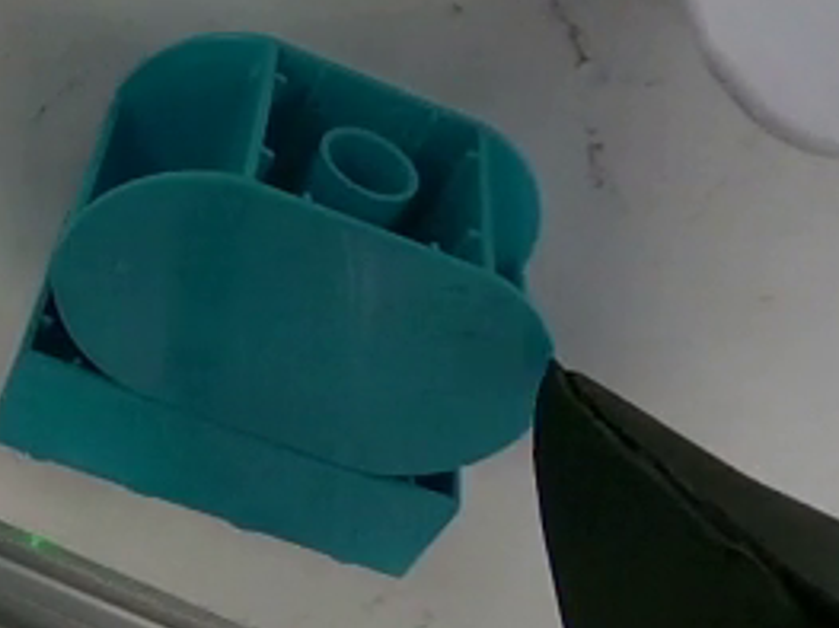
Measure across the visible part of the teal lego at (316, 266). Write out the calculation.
Real size: about 6.3 cm
Endpoints: (225, 520), (381, 85)
Size in pixels = sqrt((381 - 225)^2 + (520 - 85)^2) = 462 px
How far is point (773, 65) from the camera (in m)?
0.124
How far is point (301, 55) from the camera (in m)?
0.161
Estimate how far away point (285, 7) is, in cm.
15.9
